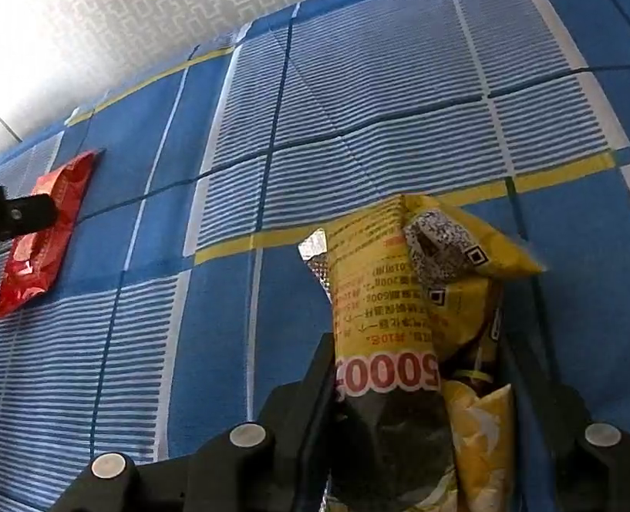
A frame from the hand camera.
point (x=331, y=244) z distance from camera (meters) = 0.121
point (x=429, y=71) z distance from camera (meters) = 0.195
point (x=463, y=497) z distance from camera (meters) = 0.085
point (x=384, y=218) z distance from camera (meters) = 0.114
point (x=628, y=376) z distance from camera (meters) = 0.102
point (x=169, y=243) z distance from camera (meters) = 0.209
